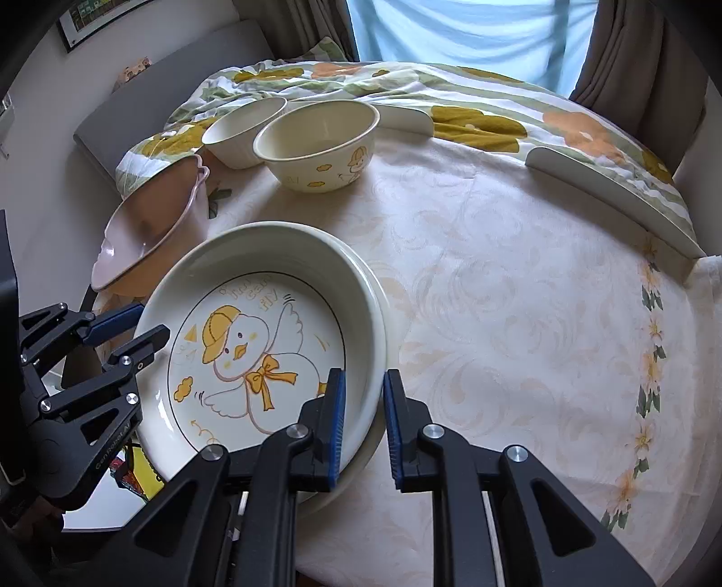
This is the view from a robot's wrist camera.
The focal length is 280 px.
The flowered quilt at (x=406, y=90) appears at a camera distance of 0.671 m.
Between the surface at (x=419, y=173) and the cream patterned cloth at (x=519, y=294), the one closer to the camera is the cream patterned cloth at (x=519, y=294).
In this image, the depth of the surface at (x=442, y=400) is roughly 0.152 m.
Between the surface at (x=192, y=157) and the surface at (x=163, y=115), the more distant from the lens is the surface at (x=163, y=115).
